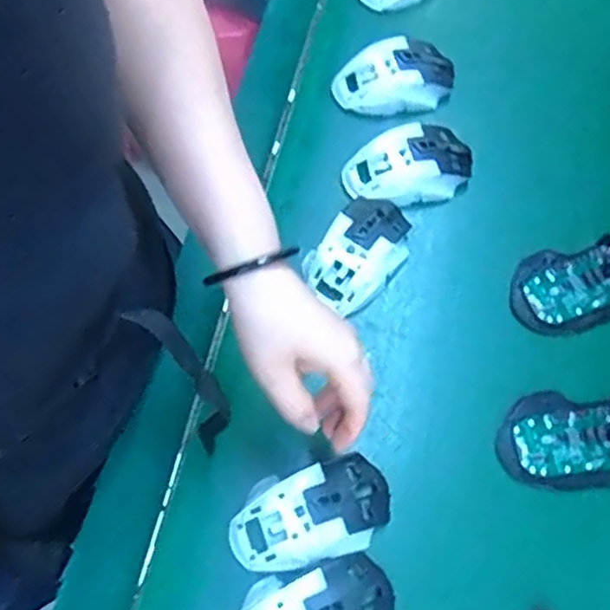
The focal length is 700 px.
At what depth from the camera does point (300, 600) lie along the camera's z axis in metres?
0.466

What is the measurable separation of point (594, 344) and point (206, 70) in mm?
386

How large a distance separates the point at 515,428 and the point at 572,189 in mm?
326

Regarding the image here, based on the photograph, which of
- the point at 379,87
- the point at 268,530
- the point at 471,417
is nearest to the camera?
the point at 268,530

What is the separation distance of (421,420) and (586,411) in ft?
0.422

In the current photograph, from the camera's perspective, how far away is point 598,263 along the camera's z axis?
601 millimetres

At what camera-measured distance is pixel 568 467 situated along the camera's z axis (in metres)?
0.534

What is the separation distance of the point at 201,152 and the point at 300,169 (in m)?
0.239

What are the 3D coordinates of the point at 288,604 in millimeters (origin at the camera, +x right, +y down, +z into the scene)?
(-11, 197, 466)

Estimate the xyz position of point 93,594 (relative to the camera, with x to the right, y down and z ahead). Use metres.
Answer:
(-0.149, 0.204, 0.497)

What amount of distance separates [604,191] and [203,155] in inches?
18.86

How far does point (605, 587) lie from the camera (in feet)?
1.660

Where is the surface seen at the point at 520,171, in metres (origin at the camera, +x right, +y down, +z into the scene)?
(0.252, -0.156, 0.814)

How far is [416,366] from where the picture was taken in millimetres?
567

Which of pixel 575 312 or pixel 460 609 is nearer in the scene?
pixel 460 609

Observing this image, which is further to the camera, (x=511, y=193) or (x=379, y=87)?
(x=511, y=193)

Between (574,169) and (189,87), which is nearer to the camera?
(189,87)

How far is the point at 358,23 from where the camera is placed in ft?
2.315

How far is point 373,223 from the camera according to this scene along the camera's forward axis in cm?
59.9

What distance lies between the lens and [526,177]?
803 mm

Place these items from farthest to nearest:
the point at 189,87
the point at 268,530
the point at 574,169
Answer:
the point at 574,169 → the point at 268,530 → the point at 189,87

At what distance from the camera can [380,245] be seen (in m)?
0.571

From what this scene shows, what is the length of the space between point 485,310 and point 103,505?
13.38 inches
